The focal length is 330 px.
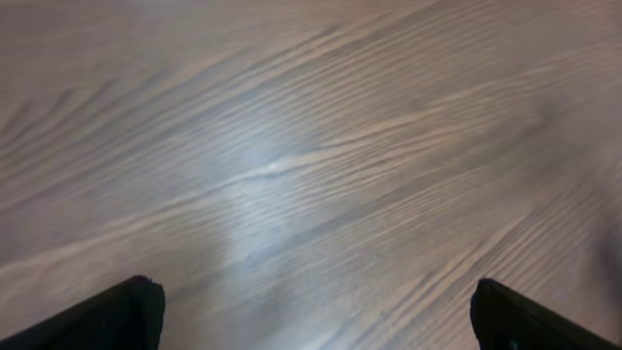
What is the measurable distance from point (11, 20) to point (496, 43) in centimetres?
52.4

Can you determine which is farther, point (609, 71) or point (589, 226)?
point (609, 71)

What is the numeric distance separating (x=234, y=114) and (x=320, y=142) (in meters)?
0.089

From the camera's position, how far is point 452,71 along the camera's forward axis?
0.402m

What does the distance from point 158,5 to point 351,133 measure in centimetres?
22.8

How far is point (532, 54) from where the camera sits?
1.461 feet

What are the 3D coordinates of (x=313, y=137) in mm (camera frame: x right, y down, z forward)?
(2, -38, 336)

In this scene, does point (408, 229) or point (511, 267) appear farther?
point (511, 267)

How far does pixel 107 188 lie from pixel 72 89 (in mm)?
93

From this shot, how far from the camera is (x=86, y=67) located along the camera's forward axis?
11.54 inches

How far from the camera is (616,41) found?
50.0cm

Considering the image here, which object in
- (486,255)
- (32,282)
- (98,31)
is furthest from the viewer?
(486,255)

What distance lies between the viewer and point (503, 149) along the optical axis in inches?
15.70

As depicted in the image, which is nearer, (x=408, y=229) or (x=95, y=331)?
(x=95, y=331)

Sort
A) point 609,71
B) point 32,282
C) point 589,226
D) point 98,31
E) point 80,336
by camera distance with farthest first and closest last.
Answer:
point 609,71
point 589,226
point 98,31
point 32,282
point 80,336

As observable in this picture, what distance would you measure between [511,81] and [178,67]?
1.320 ft

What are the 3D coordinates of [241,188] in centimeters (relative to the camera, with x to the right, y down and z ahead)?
(-6.5, 1.2, 30.8)

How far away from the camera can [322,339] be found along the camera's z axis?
0.301 meters

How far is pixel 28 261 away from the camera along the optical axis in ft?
0.834

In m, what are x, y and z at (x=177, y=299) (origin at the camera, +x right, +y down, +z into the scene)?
(-0.111, 0.104, 0.276)

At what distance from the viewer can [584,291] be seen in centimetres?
39.1

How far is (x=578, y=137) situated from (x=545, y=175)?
0.089m

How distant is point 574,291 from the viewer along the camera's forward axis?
387 mm
